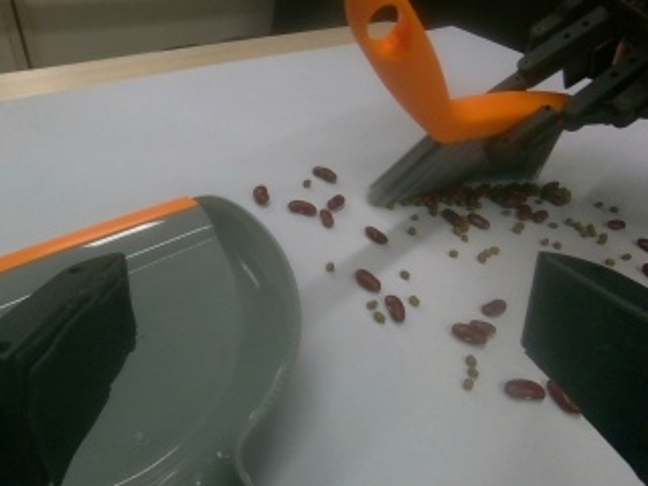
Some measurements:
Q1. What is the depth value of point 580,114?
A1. 0.247 m

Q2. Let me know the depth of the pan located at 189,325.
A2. 0.189 m

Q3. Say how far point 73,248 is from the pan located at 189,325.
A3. 0.075 m

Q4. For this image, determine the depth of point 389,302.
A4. 0.221 m

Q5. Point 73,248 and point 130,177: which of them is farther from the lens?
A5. point 130,177

